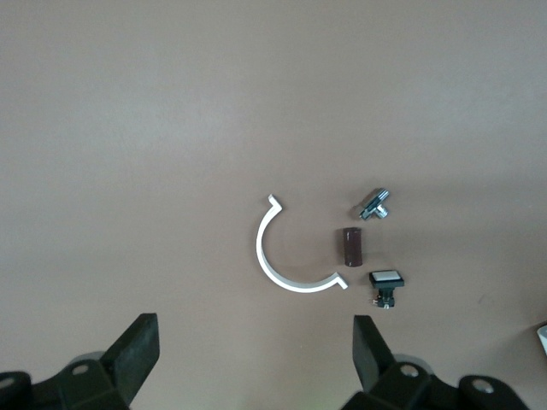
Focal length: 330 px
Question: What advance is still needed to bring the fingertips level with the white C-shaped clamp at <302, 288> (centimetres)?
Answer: Roughly 38.9 centimetres.

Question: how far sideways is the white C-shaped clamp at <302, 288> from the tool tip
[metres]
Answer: Right by 0.055 metres.

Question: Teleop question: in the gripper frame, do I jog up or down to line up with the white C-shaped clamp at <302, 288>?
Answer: Down.

